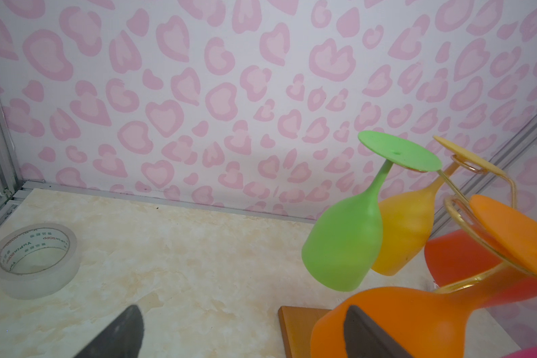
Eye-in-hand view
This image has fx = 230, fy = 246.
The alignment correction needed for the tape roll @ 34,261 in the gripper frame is 334 millimeters to the left and 177 millimeters down.
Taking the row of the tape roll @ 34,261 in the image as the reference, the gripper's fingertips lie below it.
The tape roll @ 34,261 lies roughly 439 millimeters from the fingertips.
